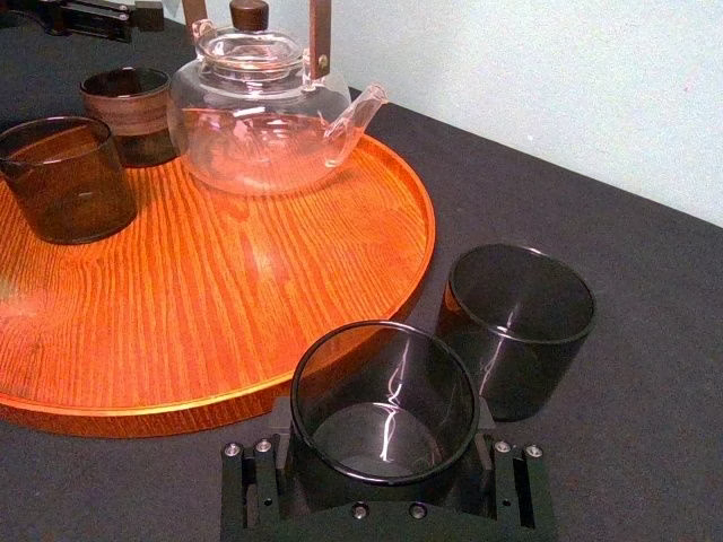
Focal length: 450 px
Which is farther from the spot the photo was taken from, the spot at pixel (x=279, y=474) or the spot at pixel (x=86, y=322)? That would be the spot at pixel (x=86, y=322).
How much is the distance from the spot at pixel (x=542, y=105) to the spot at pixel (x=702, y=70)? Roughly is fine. Roughly 5 inches.
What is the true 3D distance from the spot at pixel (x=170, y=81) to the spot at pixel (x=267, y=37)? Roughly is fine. Somewhere around 4 inches.
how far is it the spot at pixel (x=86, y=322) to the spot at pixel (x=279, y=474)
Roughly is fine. I'd say 6 inches.
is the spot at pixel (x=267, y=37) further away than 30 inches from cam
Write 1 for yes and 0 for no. 0
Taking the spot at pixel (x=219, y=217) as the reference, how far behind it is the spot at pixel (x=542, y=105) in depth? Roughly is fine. It's 4 inches deeper.
